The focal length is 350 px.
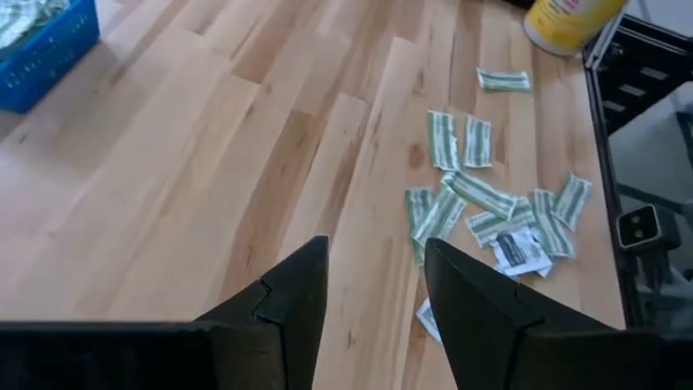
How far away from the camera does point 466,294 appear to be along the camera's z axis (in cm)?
7.8

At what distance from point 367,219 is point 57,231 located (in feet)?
0.875

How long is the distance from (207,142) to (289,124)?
0.290 feet

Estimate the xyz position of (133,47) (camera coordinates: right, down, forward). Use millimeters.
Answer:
(-243, -170, 392)

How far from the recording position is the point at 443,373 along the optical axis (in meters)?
0.297

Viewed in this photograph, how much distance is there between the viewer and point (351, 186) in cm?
36.6

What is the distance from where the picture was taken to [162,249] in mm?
296

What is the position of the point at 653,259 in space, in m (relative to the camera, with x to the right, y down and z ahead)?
(0.324, 0.065, 0.369)

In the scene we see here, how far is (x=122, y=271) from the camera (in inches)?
11.09

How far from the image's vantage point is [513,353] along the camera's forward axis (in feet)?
0.201

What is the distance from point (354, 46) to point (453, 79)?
0.143 metres

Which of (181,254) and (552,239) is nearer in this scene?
(181,254)

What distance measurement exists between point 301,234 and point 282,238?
0.061 feet

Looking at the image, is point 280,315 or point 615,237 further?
point 615,237

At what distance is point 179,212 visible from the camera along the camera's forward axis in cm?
31.4

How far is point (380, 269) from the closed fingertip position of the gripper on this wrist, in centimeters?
22.7

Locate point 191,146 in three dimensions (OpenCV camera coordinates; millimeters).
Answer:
(-157, -51, 348)

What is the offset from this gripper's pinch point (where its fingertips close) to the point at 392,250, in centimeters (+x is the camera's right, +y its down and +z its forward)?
(3.3, 3.2, 23.2)

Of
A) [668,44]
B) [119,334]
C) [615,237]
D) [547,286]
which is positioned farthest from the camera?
[668,44]

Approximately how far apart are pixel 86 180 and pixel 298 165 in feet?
0.627

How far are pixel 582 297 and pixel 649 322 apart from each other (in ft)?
0.244

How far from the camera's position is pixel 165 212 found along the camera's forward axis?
12.27 inches

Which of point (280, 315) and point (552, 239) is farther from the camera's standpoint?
point (552, 239)

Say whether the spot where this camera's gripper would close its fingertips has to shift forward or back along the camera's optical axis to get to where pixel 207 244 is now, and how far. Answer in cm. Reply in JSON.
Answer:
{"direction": "forward", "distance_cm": 19.7}

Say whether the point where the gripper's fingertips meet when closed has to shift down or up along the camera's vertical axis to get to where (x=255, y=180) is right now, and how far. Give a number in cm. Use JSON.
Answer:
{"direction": "up", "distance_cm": 3.6}

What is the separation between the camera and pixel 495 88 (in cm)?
49.4

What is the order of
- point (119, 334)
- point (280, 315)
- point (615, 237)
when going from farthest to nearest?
1. point (615, 237)
2. point (280, 315)
3. point (119, 334)
